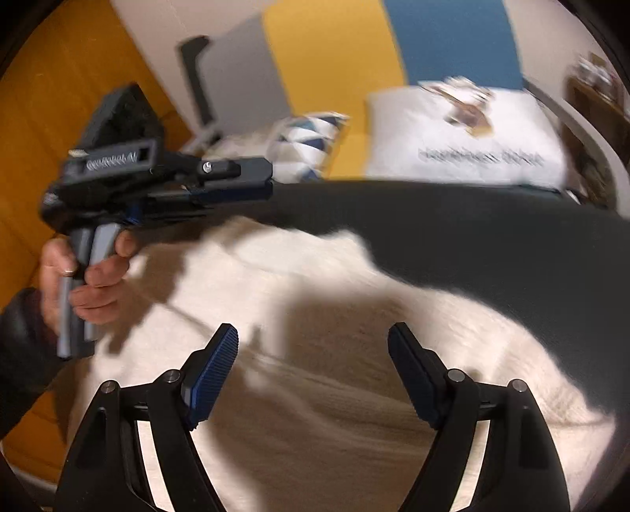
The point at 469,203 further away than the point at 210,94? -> no
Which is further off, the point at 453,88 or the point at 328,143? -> the point at 328,143
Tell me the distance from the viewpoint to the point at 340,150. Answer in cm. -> 63.6 cm
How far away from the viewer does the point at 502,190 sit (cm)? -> 14.1 cm
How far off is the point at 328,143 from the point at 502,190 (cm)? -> 53.5 cm
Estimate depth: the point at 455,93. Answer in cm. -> 37.0 cm
